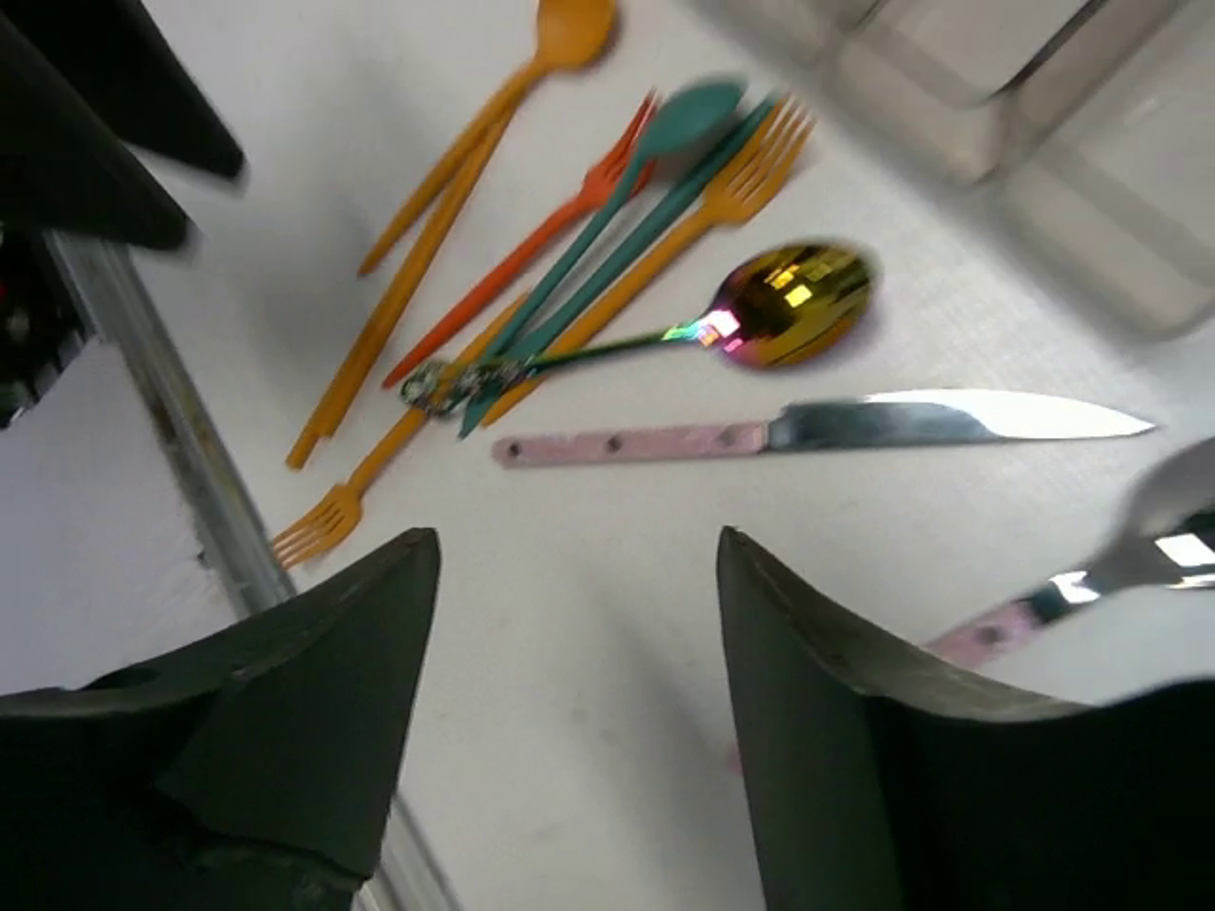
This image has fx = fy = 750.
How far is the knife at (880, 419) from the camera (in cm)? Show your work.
Real size ≈ 22.6 cm
Opposite edges: (497, 440), (1111, 408)
Apparent size = √((1111 − 497)² + (440 − 408)²) = 615 px
Distance = focal length × real size ÷ apparent size = 750 × 22.6 ÷ 615 = 27.6 cm
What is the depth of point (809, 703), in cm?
8.1
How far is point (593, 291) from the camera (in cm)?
30.7
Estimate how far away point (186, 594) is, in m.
0.399
